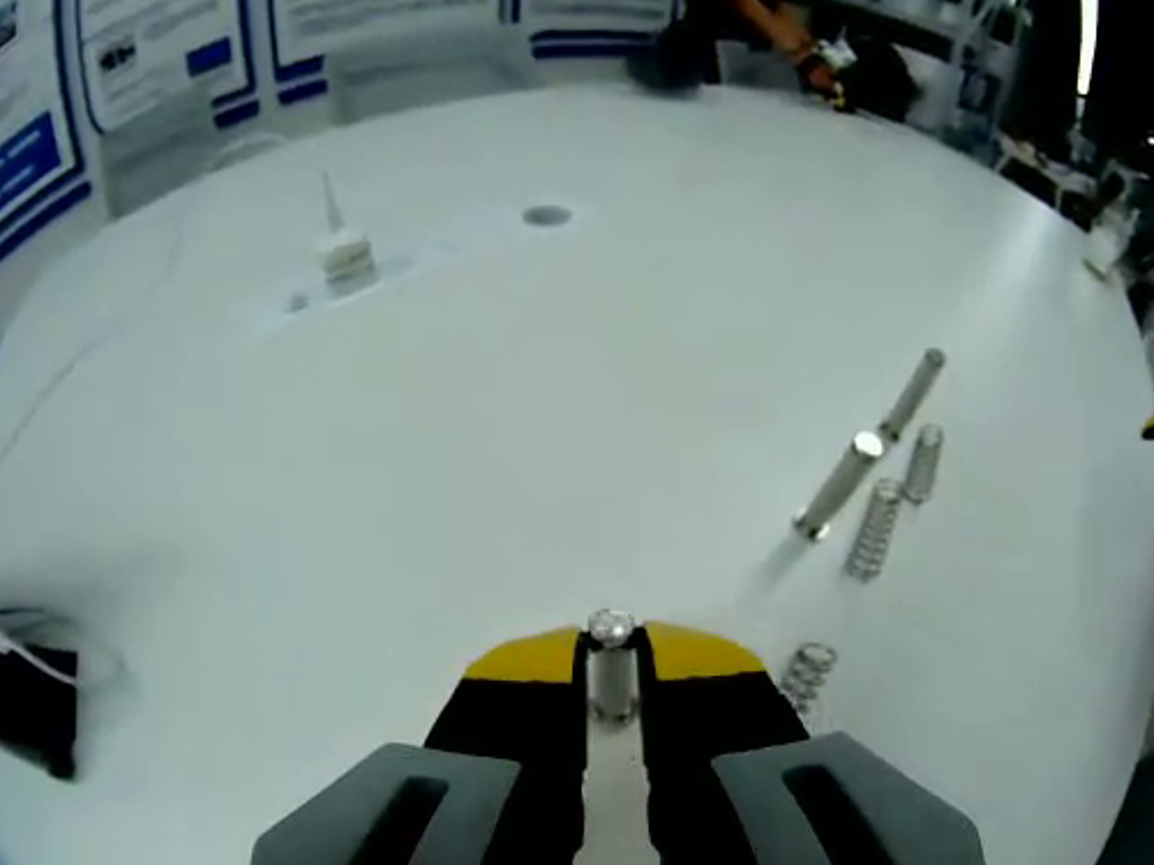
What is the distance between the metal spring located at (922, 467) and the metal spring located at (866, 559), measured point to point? 7.4 centimeters or so.
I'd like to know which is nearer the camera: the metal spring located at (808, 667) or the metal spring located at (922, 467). The metal spring located at (808, 667) is closer.
